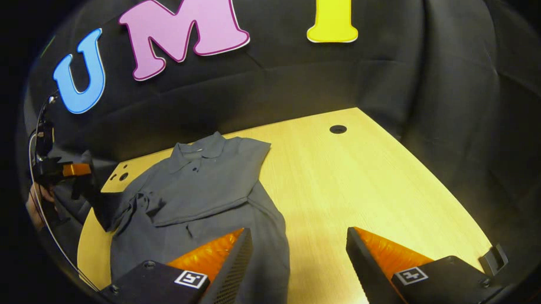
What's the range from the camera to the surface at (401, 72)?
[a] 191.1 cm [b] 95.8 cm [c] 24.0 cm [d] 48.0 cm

d

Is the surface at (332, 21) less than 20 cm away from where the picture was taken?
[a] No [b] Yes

a

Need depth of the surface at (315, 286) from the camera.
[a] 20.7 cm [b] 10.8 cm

a

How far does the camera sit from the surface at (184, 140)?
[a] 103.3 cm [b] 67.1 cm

b

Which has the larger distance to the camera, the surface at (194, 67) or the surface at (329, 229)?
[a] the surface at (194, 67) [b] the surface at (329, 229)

a

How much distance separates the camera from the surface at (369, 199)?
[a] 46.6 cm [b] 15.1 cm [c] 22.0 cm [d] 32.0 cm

d

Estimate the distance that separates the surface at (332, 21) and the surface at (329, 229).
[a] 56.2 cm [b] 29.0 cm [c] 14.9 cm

a

